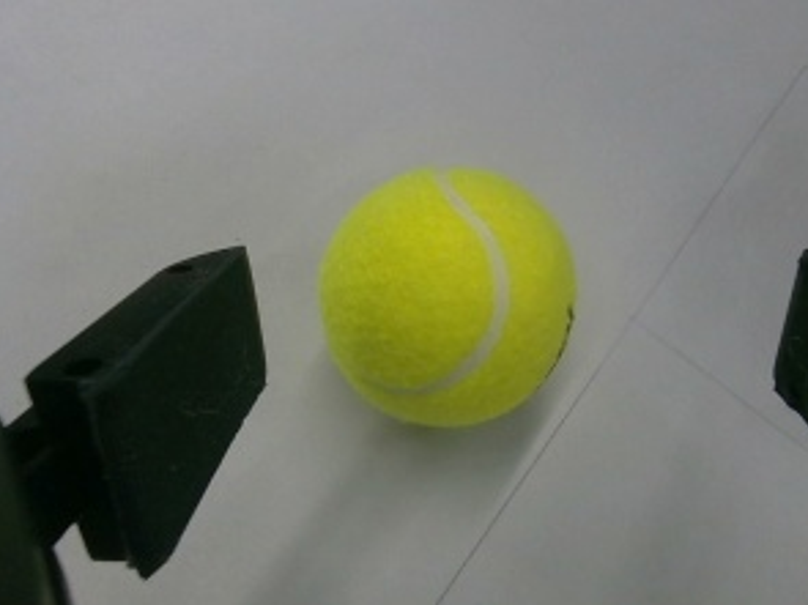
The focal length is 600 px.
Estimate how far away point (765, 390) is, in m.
0.21
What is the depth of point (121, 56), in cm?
20.8
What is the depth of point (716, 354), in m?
0.21
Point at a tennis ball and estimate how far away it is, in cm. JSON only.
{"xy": [447, 297], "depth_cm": 12.5}
